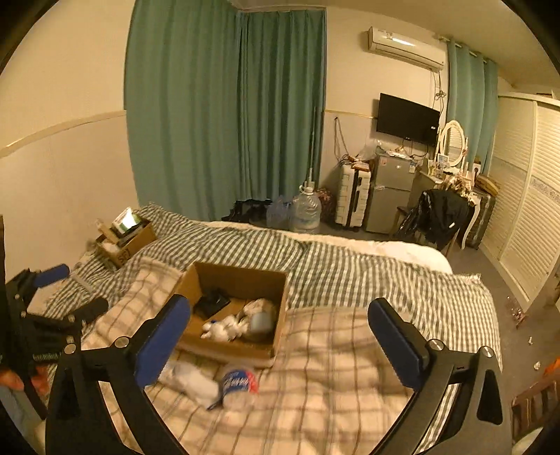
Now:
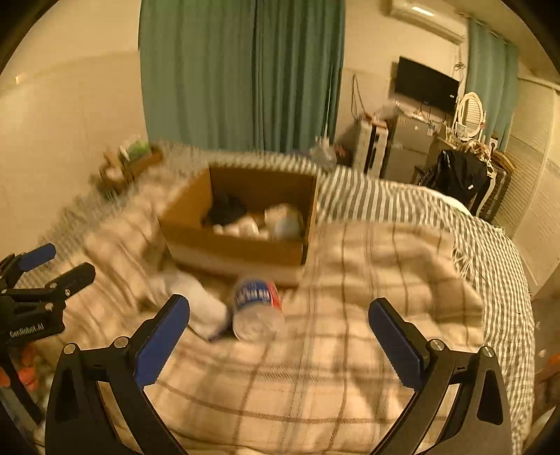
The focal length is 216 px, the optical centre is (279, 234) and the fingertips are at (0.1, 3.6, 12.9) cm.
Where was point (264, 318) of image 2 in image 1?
[244, 397]
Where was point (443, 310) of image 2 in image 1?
[388, 386]
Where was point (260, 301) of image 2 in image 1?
[241, 388]
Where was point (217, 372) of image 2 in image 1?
[214, 432]
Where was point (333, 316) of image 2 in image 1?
[296, 393]
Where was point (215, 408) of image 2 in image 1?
out of view
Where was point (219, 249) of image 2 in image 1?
[210, 348]
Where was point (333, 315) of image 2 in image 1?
[297, 392]
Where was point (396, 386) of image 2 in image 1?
[337, 443]
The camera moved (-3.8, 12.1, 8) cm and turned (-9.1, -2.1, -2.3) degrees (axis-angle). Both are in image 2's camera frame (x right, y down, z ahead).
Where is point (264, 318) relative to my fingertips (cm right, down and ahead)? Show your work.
Same point in image 1: (244, 397)
Lens distortion: too large to triangulate
Estimated depth ≈ 23.4 cm
Right of the camera ≈ -1.8 cm
Down from the camera ≈ 9.6 cm
Offset = (right, down, depth) - fingertips = (-1.8, 9.6, 23.4) - (0.1, 3.6, 12.9) = (-1.9, 6.0, 10.5) cm
Between the fingers? no
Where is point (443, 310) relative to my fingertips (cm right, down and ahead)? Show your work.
Same point in image 1: (388, 386)
Lens distortion: too large to triangulate
Estimated depth ≈ 22.1 cm
Right of the camera ≈ 22.7 cm
Down from the camera ≈ 10.5 cm
Offset = (right, down, depth) - fingertips = (22.7, 10.5, 22.1) - (0.1, 3.6, 12.9) = (22.6, 6.9, 9.2) cm
Between the fingers? no
